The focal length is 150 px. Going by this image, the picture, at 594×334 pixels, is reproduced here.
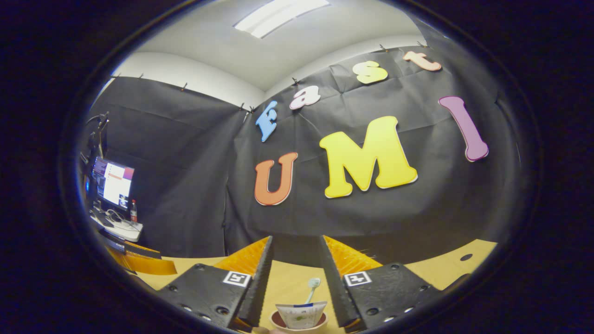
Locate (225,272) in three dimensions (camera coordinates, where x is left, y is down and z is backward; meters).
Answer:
(0.045, 0.070, -0.061)

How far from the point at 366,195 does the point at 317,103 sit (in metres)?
0.627

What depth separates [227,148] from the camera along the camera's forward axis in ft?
3.891

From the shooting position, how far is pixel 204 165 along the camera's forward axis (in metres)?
0.991

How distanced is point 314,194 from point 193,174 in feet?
2.975

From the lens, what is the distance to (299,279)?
0.412 meters

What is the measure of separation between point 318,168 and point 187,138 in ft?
3.580

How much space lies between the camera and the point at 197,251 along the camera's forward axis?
643 mm

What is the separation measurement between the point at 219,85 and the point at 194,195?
151.5 cm

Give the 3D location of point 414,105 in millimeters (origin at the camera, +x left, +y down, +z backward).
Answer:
(-463, -301, -396)

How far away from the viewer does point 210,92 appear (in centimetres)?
122.8

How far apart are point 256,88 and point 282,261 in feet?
7.627

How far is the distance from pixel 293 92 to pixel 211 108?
31.29 inches

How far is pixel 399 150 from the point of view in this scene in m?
0.406

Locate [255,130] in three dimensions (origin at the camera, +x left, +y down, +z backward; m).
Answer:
(0.341, -0.366, -1.086)

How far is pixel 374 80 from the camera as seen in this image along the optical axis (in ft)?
1.831

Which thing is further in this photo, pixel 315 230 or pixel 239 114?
pixel 239 114

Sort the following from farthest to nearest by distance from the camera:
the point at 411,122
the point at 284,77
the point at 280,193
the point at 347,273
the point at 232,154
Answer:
the point at 284,77
the point at 232,154
the point at 280,193
the point at 411,122
the point at 347,273

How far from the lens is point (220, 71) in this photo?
137.0 centimetres

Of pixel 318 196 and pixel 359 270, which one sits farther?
pixel 318 196

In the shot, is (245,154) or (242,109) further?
(242,109)

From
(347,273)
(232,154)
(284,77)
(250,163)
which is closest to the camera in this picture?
(347,273)

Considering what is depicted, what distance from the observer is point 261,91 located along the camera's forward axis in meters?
1.902
